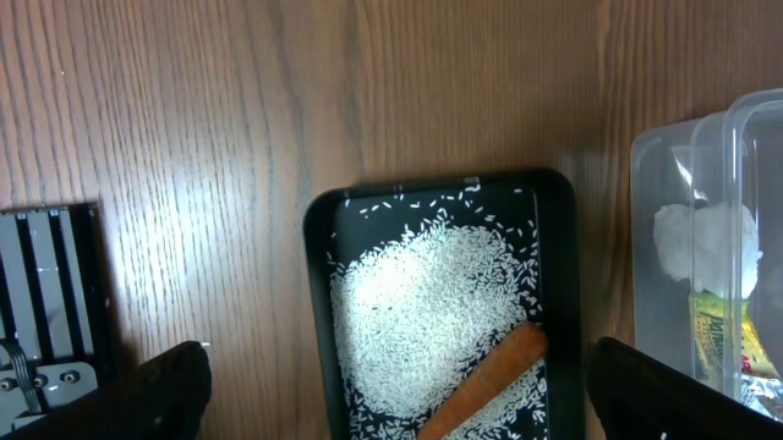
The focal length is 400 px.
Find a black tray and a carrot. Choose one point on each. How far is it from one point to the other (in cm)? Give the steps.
Black tray: pixel (545, 196), depth ≈ 30.3 cm
Carrot: pixel (520, 350), depth ≈ 30.0 cm
Difference in the image plane ≈ 11.9 cm
Depth difference = 30.3 − 30.0 = 0.3 cm
Total distance = √(difference in the image plane² + depth difference²) = √(11.9² + 0.3²) = 11.9 cm
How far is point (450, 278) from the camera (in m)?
0.311
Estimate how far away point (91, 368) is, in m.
0.265
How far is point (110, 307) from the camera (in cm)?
28.8
